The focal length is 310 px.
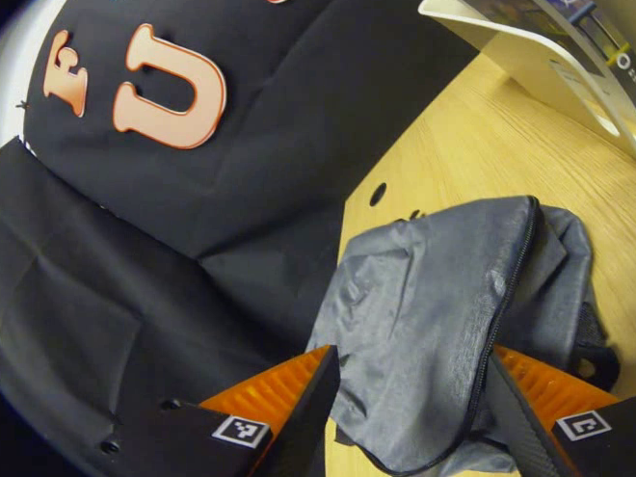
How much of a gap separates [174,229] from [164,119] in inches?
14.78

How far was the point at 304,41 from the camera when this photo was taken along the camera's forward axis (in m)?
0.479

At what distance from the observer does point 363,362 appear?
11.28 inches

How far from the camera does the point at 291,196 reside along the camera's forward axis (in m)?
0.767

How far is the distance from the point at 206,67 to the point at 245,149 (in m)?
0.233

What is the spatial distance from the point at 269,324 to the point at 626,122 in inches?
39.36

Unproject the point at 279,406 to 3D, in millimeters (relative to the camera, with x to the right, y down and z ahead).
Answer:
(-18, 67, 96)

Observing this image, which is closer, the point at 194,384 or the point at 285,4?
the point at 285,4

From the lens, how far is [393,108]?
0.581 meters

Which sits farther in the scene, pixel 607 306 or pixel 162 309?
pixel 162 309

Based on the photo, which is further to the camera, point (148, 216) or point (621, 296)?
point (148, 216)

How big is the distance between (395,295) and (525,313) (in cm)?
15.5

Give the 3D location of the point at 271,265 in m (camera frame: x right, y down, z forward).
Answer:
(-0.144, 0.092, 0.929)

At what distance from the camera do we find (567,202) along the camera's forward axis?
0.192m

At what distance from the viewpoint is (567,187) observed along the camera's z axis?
19.7 cm

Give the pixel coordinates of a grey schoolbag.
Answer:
(440, 323)

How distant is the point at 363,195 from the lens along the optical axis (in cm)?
67.9

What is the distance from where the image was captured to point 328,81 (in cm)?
54.4
